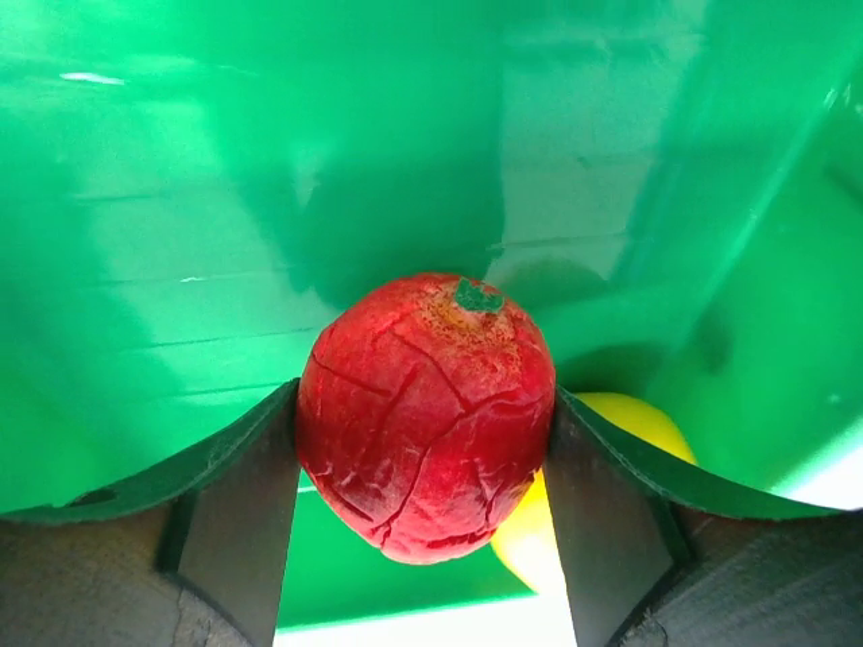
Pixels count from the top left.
Do we move right or left to line up with the yellow round toy fruit near (522, 542)? Use a full sentence.
Answer:
To grasp the yellow round toy fruit near (522, 542), the jaws have to slide right.
Do we move right or left to line up with the green plastic tray near (223, 169)? Use a full sentence.
Answer:
To grasp the green plastic tray near (223, 169), the jaws have to slide left.
Q: how far are the fingertips from the red round fruit near (426, 396)? Use a full sentence.
Answer:
Measured from the fingertips, the red round fruit near (426, 396) is 36 millimetres away.
How far in the gripper's pointing direction does the green plastic tray near (223, 169) lie beyond the fingertips? Use a full sentence.
Answer:
Only counting the approach direction, the green plastic tray near (223, 169) is forward of the fingertip plane by 25 millimetres.
